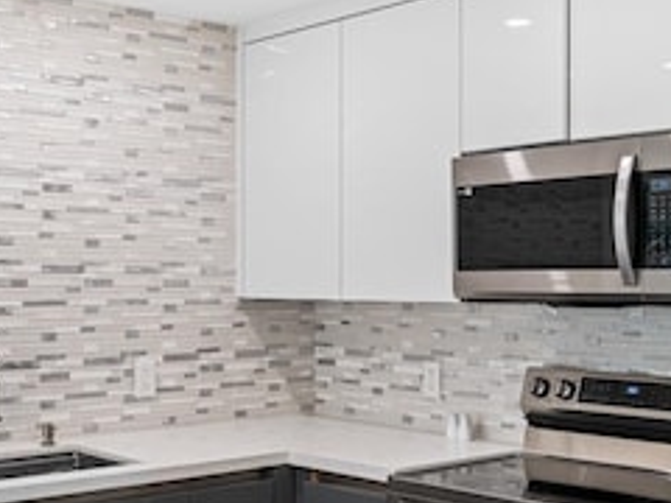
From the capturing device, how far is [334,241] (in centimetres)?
346

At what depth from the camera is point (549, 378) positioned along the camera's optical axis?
312 centimetres

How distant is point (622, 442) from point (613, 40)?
40.4 inches

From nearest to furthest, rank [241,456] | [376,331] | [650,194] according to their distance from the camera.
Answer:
[650,194]
[241,456]
[376,331]

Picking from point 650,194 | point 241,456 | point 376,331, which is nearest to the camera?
point 650,194

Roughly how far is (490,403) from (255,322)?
926 mm

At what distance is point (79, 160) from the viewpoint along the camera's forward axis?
3.39 metres

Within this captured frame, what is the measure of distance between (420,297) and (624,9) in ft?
3.23

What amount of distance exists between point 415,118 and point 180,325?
106cm

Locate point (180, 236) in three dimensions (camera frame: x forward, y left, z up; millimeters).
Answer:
(3652, 517, 50)

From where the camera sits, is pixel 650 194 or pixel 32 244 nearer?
pixel 650 194

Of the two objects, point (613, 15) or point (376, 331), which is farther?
point (376, 331)

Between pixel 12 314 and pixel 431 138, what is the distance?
133 cm

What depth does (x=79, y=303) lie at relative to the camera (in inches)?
133

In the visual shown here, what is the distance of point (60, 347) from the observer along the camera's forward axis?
10.9ft

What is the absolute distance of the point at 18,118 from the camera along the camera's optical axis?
10.7 ft

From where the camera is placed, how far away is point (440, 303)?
336cm

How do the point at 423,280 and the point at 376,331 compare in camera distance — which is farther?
the point at 376,331

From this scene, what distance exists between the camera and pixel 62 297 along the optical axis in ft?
11.0

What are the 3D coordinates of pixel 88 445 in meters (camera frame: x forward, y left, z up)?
(3.24, 0.74, -0.58)

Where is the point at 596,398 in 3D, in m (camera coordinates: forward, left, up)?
(2.99, -0.70, -0.40)

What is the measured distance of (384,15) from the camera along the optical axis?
3.33 m

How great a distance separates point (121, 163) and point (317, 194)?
0.63 metres
